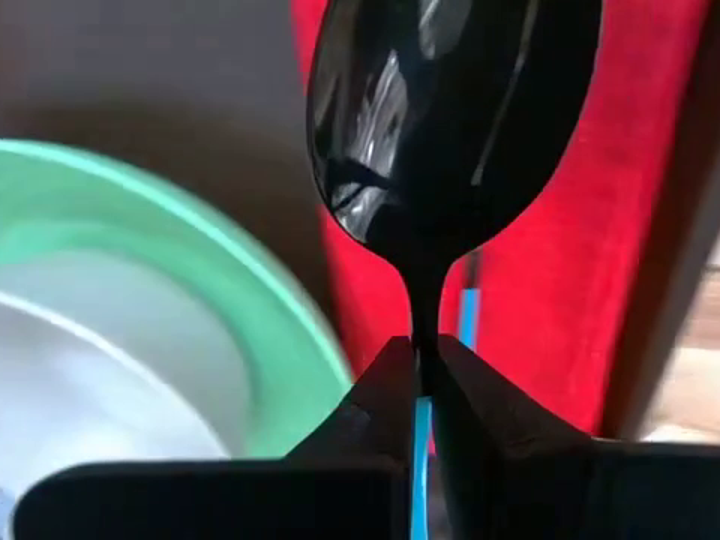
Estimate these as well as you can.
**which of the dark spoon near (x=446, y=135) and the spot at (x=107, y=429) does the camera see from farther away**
The spot at (x=107, y=429) is the more distant one.

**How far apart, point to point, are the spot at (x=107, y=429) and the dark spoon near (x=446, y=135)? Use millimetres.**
They're about 287 mm apart.

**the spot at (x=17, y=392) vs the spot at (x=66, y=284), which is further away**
I think the spot at (x=17, y=392).

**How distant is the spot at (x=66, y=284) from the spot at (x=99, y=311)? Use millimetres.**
About 20 mm.

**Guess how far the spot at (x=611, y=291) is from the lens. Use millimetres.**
It's about 180 mm away.

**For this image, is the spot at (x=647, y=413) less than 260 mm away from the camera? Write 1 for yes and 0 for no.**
1

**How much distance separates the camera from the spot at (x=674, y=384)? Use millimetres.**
The spot at (x=674, y=384) sits about 212 mm away.

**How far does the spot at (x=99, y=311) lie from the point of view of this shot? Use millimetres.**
178 mm, roughly.

